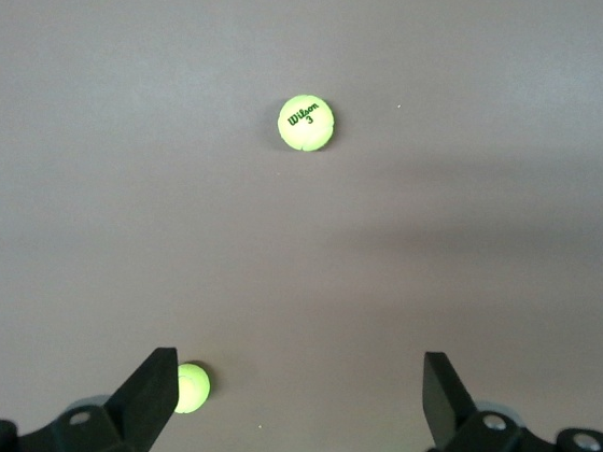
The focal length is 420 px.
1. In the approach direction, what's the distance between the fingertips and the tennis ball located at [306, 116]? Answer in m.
0.342
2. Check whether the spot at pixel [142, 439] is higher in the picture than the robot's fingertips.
no
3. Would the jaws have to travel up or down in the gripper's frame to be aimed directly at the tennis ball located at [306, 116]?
up
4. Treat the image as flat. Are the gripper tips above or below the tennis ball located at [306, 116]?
below
